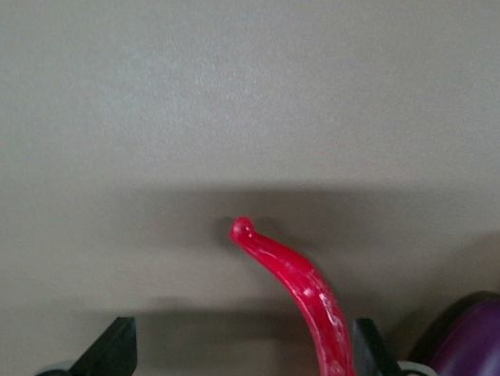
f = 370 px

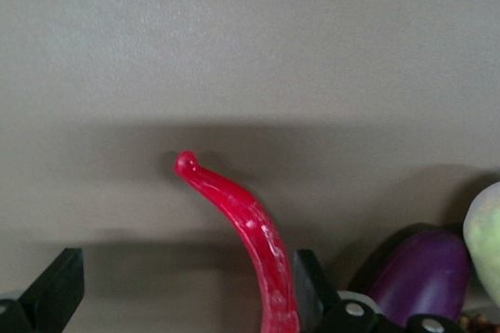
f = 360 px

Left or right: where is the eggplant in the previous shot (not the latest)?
right
